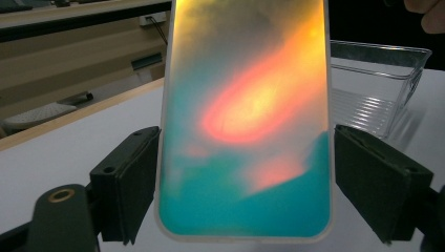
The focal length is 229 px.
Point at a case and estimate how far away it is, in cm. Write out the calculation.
Location: (244, 120)
Opposite edges: (162, 121), (328, 121)
Size in pixels = 328 - 162 = 166 px
True size ≈ 6.6 cm
Depth = focal length · true size / size in pixels = 229 · 6.6 / 166 = 9.1 cm
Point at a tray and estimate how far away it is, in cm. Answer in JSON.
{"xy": [374, 85], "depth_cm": 24.7}
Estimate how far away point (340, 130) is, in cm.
8.8
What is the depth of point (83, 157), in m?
0.28
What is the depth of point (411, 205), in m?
0.06
